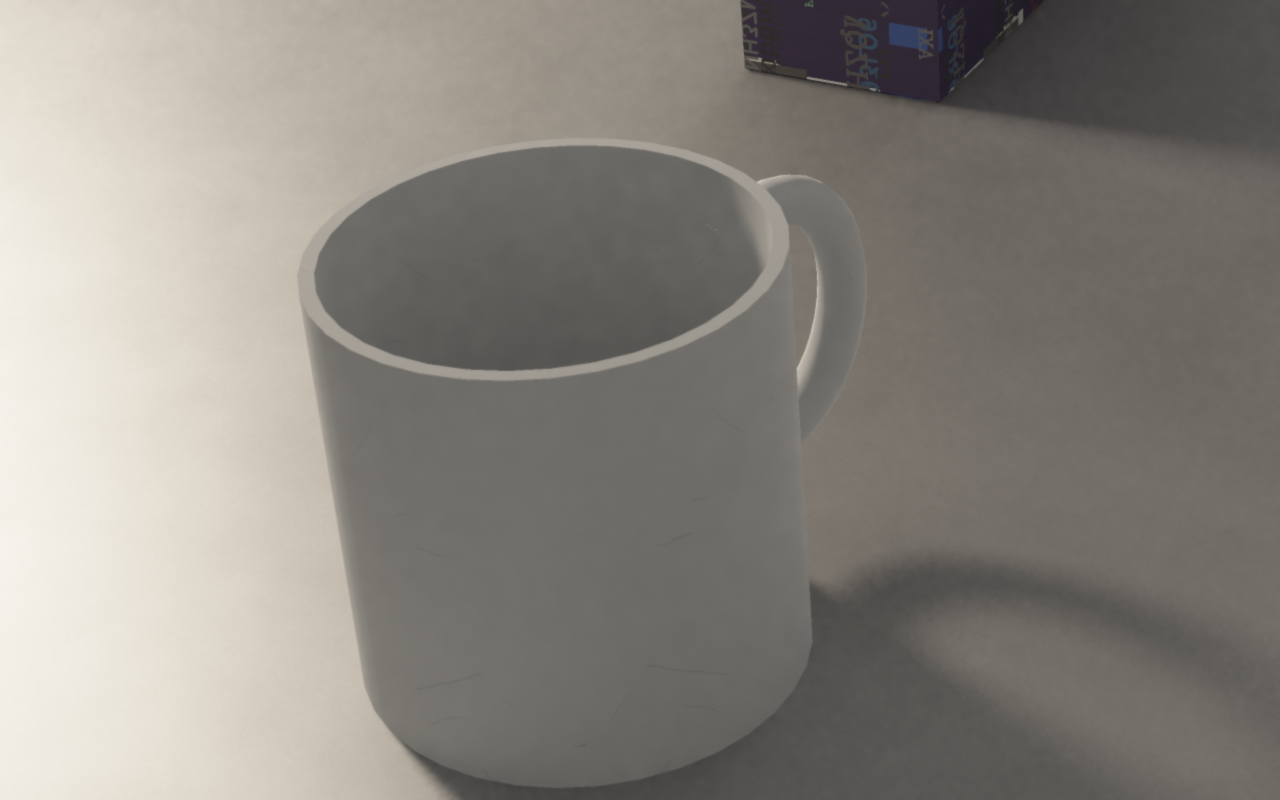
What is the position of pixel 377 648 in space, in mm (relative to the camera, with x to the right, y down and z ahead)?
(-48, 46, 505)

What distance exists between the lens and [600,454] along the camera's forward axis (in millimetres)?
461

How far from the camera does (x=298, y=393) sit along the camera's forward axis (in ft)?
2.041

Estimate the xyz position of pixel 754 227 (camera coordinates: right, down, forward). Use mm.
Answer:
(21, -32, 504)

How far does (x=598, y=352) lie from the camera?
0.547 metres

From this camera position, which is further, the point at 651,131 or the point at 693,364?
the point at 651,131

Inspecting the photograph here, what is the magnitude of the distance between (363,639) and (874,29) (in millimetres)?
274

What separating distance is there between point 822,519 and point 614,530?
0.103m

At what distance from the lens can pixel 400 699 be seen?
0.506 m

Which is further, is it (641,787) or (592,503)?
(641,787)

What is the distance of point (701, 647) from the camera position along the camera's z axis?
19.27 inches

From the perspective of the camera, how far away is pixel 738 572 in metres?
0.488

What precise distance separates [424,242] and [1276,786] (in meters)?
0.186

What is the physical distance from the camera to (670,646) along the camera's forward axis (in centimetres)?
48.6

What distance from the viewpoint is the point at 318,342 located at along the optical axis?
0.476 m

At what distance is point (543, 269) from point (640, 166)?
0.031 m

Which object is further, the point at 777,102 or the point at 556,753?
the point at 777,102

